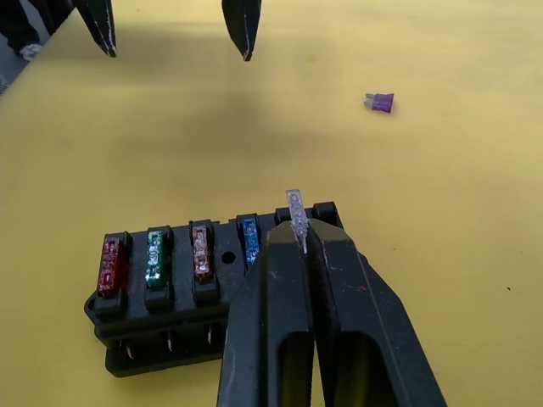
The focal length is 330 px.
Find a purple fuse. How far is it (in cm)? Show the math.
Location: (379, 102)
Endpoints: (366, 98), (391, 103)
Size in pixels = sqrt((391 - 366)**2 + (103 - 98)**2) = 25 px
Physical size ~ 1.8 cm
Distance from the camera = focal length * physical size / size in pixels = 330 * 1.8 / 25 = 23.8 cm
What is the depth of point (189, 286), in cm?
11.6
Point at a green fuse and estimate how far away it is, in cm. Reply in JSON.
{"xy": [155, 273], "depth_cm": 11.2}
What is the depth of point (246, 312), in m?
0.064
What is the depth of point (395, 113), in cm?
22.3
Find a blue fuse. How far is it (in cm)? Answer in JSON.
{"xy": [249, 222], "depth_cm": 12.9}
